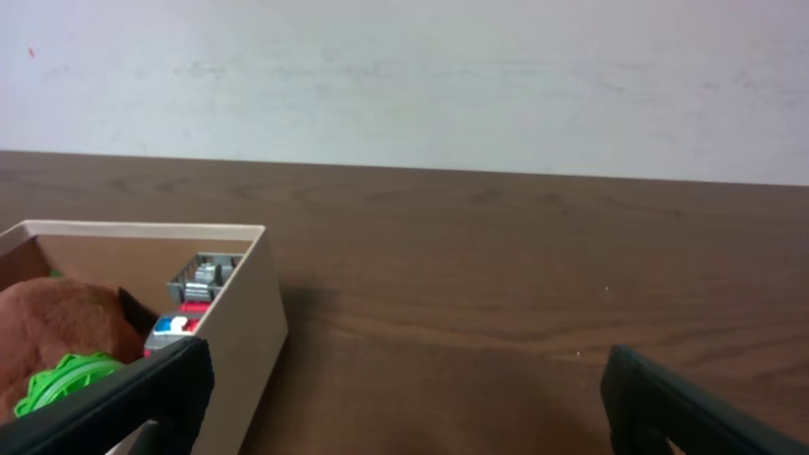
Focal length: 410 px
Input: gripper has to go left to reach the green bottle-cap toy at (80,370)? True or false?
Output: true
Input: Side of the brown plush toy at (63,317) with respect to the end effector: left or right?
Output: left
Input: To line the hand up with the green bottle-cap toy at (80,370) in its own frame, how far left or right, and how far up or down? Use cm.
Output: 16.8 left, 8.6 down
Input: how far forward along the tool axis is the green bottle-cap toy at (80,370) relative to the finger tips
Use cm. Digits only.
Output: 8.9
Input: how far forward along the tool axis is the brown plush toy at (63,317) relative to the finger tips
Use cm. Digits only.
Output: 12.1
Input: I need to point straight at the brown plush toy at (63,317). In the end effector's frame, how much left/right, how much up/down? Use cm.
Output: 19.8 left, 7.7 down
